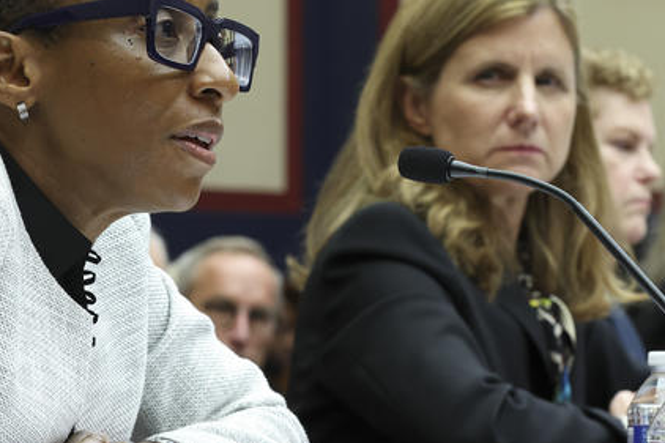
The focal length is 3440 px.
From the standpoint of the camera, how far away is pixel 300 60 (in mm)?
11365

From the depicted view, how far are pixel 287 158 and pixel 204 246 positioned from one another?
1218 millimetres

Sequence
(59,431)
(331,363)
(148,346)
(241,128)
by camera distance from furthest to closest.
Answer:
(241,128)
(331,363)
(148,346)
(59,431)

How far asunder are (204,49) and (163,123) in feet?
0.34

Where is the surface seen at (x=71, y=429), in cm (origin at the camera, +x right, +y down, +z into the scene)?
(-27, 22, 359)

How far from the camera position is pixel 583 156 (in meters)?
6.32

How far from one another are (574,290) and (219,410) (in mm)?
1943

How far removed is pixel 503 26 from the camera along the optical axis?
231 inches

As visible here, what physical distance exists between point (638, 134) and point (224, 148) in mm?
2663

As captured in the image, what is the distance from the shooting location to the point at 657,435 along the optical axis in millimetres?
3065

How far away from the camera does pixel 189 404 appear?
4247 millimetres

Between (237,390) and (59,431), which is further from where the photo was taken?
(237,390)

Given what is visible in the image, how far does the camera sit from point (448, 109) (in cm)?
587

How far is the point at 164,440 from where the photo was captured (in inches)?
152

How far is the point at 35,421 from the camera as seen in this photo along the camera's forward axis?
3.39m

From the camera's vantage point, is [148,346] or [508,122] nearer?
[148,346]

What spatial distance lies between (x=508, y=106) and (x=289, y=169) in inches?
218

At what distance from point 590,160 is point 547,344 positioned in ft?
2.19

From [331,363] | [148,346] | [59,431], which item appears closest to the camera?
[59,431]

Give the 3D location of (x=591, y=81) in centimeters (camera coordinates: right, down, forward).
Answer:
(66, -35, 869)

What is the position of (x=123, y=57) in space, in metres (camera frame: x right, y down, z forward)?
(-0.22, -0.17, 3.62)

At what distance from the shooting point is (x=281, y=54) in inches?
446
